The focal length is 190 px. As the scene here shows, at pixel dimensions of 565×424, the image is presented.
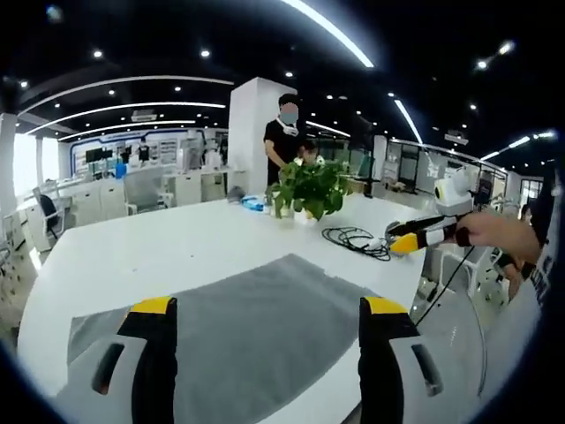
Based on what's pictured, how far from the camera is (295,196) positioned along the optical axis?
79.5 centimetres

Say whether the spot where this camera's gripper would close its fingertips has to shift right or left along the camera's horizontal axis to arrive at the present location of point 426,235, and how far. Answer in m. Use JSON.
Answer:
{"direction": "right", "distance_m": 0.244}

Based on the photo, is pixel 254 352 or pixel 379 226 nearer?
pixel 254 352

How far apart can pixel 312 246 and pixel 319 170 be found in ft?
1.068

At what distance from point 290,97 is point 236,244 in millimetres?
1576

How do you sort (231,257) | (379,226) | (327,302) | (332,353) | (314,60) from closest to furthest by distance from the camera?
(332,353), (327,302), (231,257), (379,226), (314,60)

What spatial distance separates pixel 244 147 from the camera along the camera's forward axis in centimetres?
343.4

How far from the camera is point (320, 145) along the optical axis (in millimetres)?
5340

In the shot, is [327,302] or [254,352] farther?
[327,302]

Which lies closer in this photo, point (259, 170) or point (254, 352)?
point (254, 352)

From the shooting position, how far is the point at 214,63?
2506 millimetres

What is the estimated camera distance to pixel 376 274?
20.25 inches

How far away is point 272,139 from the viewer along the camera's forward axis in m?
1.652

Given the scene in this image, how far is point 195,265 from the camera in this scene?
516 millimetres

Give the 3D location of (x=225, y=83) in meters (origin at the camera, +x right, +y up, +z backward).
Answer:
(-1.161, 3.034, -3.411)

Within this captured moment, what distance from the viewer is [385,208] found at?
1285 mm

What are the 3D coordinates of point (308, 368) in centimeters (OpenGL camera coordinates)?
(5.6, -26.4, -23.9)

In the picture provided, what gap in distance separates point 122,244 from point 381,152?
271.98 inches

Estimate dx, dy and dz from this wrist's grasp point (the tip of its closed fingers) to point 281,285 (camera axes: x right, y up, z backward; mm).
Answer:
(16, -132, -341)

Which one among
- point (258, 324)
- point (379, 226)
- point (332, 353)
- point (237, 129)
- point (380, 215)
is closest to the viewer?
point (332, 353)

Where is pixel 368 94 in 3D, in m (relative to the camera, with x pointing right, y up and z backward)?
(2.158, 2.833, -3.296)

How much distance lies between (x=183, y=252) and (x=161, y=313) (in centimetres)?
56.9

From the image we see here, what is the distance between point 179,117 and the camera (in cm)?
538.4

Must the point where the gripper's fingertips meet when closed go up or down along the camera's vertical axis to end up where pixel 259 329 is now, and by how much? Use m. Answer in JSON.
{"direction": "down", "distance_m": 0.178}

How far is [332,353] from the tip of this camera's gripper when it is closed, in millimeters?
275

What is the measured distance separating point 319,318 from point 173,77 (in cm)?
434.7

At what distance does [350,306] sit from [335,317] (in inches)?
2.26
